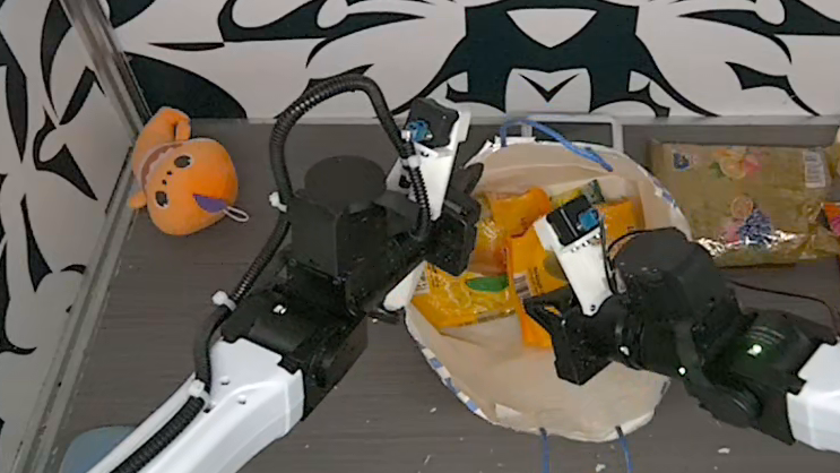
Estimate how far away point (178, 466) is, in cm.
48.2
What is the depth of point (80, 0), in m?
1.093
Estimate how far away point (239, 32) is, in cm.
117.0
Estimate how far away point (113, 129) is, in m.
1.231
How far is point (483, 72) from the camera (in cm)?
122.0
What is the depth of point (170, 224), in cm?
106.1
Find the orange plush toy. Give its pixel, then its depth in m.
(185, 180), 1.052 m
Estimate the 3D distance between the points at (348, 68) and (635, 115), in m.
0.419
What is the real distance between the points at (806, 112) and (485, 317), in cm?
60.7
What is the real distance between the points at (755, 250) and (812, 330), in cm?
45.2
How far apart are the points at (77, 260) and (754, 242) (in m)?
0.873
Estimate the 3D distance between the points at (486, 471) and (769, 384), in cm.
42.6
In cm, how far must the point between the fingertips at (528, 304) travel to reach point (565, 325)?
11.3
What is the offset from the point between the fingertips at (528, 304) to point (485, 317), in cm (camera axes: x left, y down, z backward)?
4.7, 3.7, -20.1
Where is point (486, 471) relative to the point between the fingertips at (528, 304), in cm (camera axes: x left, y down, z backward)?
4.2, 18.8, -10.6
